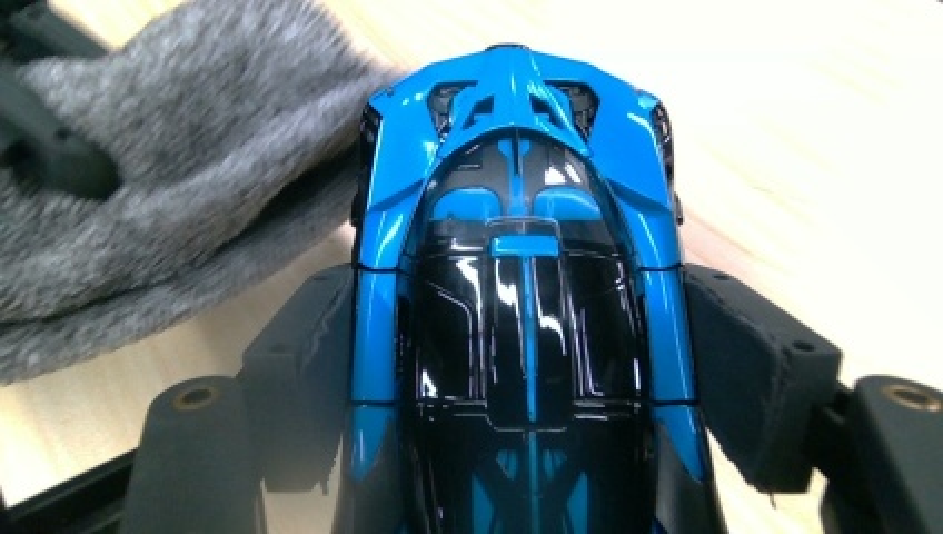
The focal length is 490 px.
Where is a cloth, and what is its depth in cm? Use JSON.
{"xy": [216, 105], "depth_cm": 12.1}
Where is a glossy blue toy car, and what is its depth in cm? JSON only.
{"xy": [525, 428], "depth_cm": 7.7}
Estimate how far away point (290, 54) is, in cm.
12.6
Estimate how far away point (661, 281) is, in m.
0.081
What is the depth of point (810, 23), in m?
0.276
